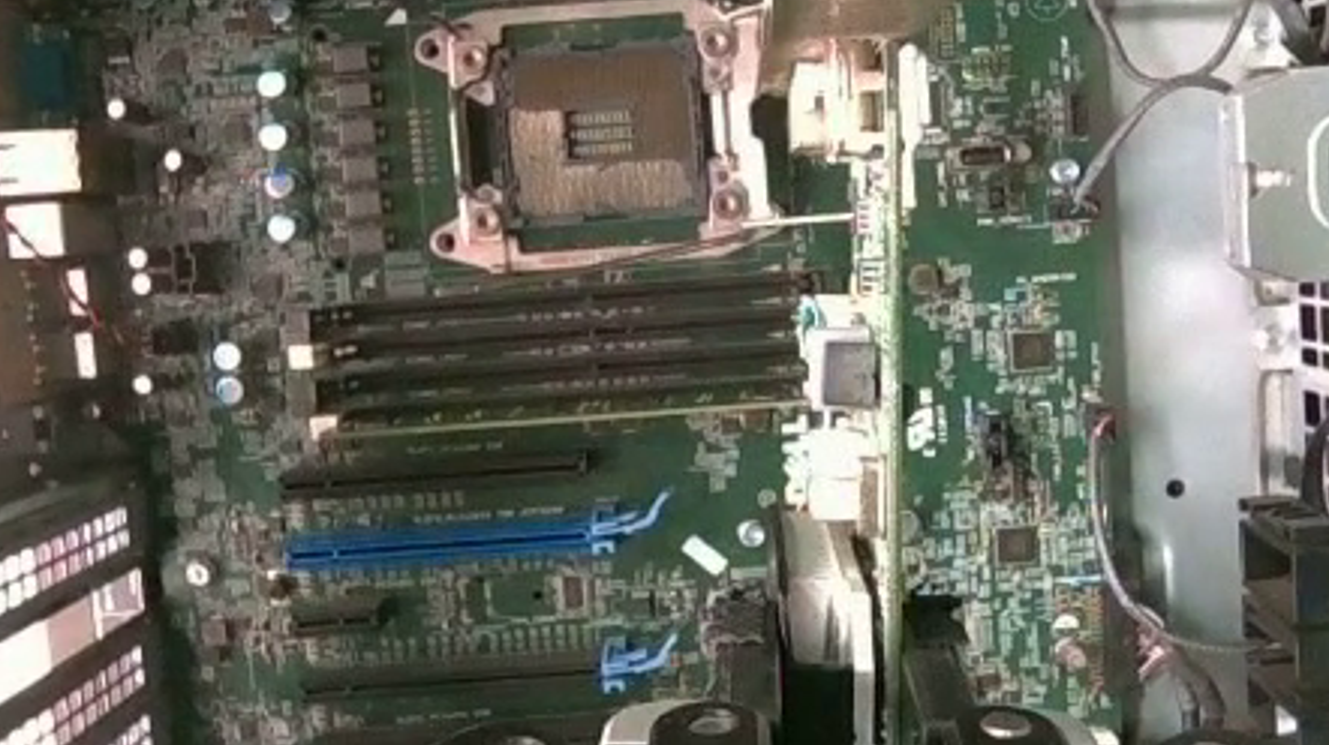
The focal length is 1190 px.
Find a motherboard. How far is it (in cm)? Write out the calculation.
Pixel: (515, 310)
Endpoints: (119, 354), (1093, 223)
Size in the image = sqrt((1093 - 119)^2 + (354 - 223)^2) = 983 px
True size: about 28.6 cm
Distance from the camera = focal length * true size / size in the image = 1190 * 28.6 / 983 = 34.6 cm
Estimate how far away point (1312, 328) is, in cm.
35.0
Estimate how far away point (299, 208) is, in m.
0.34
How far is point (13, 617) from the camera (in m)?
0.28
